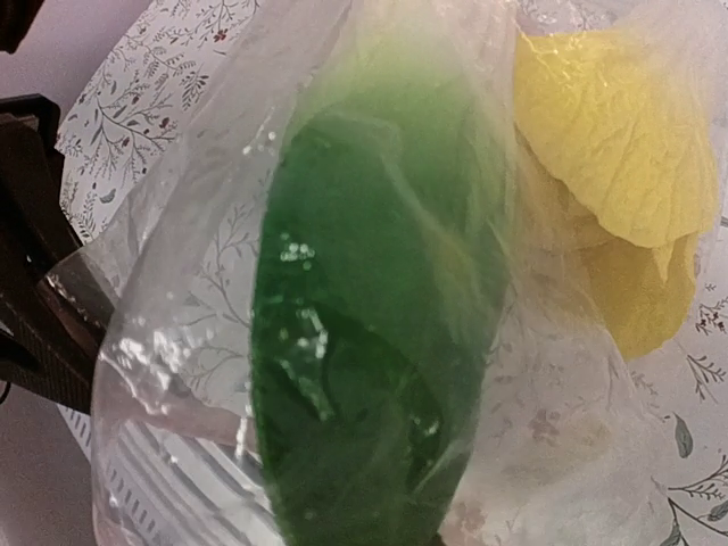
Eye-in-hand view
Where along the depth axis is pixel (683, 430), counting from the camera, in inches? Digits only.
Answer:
5.8
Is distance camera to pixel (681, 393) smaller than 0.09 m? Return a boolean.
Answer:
false
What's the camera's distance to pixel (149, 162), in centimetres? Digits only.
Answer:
30.2
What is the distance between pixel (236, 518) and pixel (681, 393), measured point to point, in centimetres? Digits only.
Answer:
27.7
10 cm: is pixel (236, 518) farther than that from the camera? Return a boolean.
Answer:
true
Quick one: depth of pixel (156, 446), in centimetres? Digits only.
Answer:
23.7
